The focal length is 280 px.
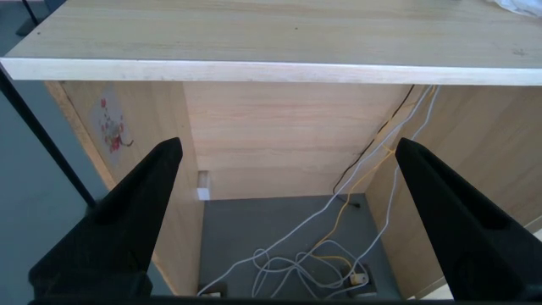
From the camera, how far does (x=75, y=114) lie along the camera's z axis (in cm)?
25.5

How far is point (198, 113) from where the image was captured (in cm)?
84.7

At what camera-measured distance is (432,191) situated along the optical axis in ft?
0.344

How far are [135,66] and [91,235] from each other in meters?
0.163

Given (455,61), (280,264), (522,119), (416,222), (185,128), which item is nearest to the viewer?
(455,61)

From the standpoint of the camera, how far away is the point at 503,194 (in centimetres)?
64.9

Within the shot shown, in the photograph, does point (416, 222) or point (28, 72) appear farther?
point (416, 222)

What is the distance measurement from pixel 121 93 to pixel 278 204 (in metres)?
0.918

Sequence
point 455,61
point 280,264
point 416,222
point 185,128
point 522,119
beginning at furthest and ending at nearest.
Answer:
1. point 280,264
2. point 416,222
3. point 185,128
4. point 522,119
5. point 455,61

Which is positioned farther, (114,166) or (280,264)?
(280,264)

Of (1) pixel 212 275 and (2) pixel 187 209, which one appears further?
(1) pixel 212 275

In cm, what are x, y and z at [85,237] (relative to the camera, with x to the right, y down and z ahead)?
(-5.0, 2.2, 7.7)

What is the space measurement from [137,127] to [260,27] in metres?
0.247

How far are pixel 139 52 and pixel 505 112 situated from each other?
75.5 cm

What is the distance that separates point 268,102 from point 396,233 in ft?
2.223

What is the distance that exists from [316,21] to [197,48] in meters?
0.122

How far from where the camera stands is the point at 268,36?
0.799 feet

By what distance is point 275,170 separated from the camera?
108.9cm

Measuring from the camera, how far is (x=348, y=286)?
1025 mm

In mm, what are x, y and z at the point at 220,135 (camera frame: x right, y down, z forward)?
(-165, -74, 924)

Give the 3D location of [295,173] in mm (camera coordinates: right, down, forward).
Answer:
(97, 60, 1115)

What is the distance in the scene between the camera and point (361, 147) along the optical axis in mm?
1037

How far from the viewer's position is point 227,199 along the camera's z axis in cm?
119.7
